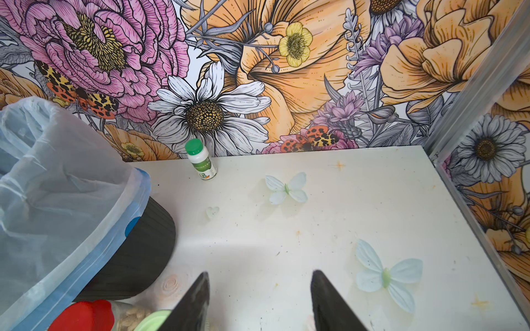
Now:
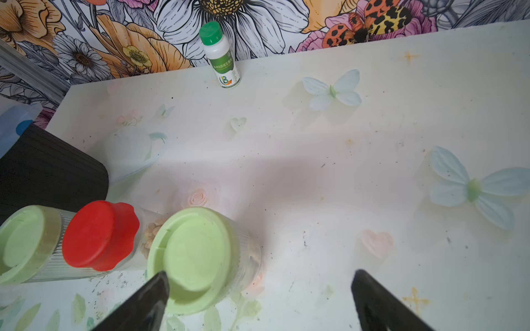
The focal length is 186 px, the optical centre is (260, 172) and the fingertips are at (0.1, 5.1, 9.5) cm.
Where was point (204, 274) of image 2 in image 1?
out of view
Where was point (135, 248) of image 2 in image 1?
out of view
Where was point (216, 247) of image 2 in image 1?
out of view
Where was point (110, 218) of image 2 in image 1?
[90, 317]
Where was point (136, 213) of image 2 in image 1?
[112, 308]
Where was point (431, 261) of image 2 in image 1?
out of view
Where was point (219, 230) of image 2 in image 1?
out of view
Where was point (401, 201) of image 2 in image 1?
[336, 287]
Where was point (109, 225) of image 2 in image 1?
[89, 324]
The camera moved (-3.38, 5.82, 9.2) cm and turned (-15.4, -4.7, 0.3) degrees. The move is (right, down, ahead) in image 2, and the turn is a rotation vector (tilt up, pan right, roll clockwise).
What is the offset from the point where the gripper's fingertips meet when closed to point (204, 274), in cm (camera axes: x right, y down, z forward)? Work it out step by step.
Same point in image 1: out of view, so can't triangulate
Estimated depth ≈ 15.2 cm
Right of the camera ≈ -4.6 cm
Down from the camera ≈ 7.8 cm
Offset = (right, down, depth) - fingertips = (-4.6, 7.8, 15.2) - (0.1, 5.1, 9.5) = (-4.7, 2.7, 5.7) cm
Between the fingers? no
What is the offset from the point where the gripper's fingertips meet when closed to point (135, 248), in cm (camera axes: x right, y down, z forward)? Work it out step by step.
Same point in image 1: out of view, so can't triangulate
Estimated depth ≈ 21.2 cm
Right of the camera ≈ -14.2 cm
Down from the camera ≈ 8.0 cm
Offset = (right, down, depth) - fingertips = (-14.2, 8.0, 21.2) - (0.1, 5.1, 9.5) = (-14.3, 2.9, 11.7) cm
Between the fingers? no
